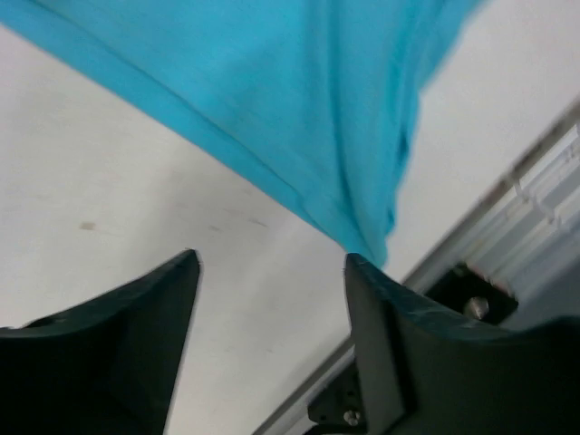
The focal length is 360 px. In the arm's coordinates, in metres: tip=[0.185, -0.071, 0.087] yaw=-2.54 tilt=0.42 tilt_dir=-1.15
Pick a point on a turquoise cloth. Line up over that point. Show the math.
Turquoise cloth: at (296, 91)
Where the gripper would land: (265, 187)
Error right in the image: about 0.019 m
Error up in the image: about 0.057 m
Image right, in the arm's axes = (cos(yaw), sin(yaw)) = (cos(-2.54), sin(-2.54)) = (-0.824, -0.566)
Image up, in the arm's axes = (-sin(yaw), cos(yaw)) = (0.566, -0.824)
Move = error right * image right + error up * image up = 0.019 * (-0.824, -0.566) + 0.057 * (0.566, -0.824) = (0.017, -0.058) m
Goal = tip + move = (0.185, -0.071) + (0.017, -0.058) = (0.202, -0.129) m
Length of the move = sqrt(0.017^2 + (-0.058)^2) = 0.060 m
Lined up before the move (within 0.02 m)? 0.060 >= 0.02, so no
